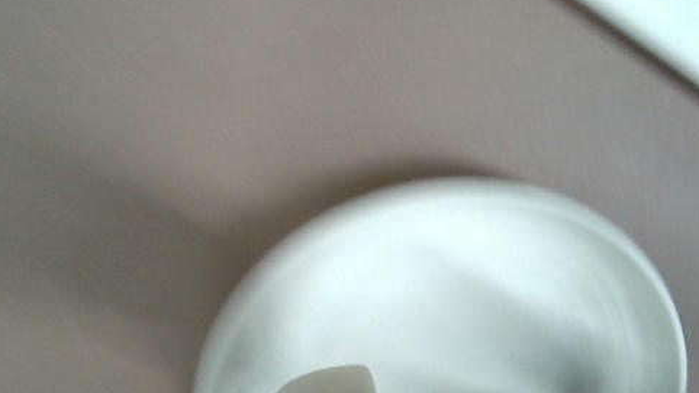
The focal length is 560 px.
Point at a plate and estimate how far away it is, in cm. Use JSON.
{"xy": [512, 325], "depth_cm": 23.6}
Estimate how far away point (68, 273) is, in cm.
21.7
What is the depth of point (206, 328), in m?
0.23
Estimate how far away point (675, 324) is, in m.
0.24
